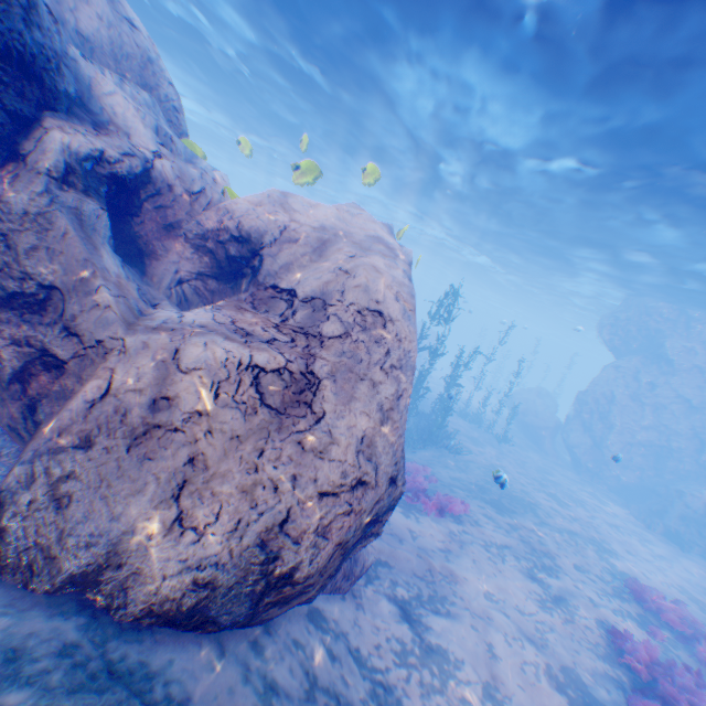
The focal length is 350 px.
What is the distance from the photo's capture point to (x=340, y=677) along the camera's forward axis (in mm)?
4602

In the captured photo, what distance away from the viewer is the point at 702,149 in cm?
988

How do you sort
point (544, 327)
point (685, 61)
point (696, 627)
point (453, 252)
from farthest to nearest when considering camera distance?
point (544, 327) > point (453, 252) > point (696, 627) > point (685, 61)

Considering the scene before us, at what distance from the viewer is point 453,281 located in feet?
200

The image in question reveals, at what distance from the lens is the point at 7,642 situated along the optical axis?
9.20 ft

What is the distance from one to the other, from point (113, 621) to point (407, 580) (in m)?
6.10

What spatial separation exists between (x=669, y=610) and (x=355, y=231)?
14506 mm

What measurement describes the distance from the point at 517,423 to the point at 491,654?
24.2 metres

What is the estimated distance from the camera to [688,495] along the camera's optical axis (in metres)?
18.5

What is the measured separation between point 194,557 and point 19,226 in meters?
4.19

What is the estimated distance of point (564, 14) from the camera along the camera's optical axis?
26.0 feet

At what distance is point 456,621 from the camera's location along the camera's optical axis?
7.27 meters

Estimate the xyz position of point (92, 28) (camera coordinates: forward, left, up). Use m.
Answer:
(6.07, 4.49, 5.59)

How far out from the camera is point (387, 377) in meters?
4.90

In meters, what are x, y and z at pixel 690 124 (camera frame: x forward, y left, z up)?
(9.26, -8.84, 6.00)

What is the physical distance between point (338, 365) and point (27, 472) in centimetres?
343

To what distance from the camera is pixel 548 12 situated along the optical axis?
8023mm

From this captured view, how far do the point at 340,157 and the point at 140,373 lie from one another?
78.9 feet

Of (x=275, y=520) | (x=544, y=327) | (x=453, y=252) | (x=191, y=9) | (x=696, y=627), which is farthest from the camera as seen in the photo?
(x=544, y=327)

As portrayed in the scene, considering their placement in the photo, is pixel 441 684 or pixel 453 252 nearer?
pixel 441 684

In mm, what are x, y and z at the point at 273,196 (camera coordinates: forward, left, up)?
(6406, 1451, 2833)

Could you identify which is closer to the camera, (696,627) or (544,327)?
(696,627)

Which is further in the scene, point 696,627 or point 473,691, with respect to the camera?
point 696,627
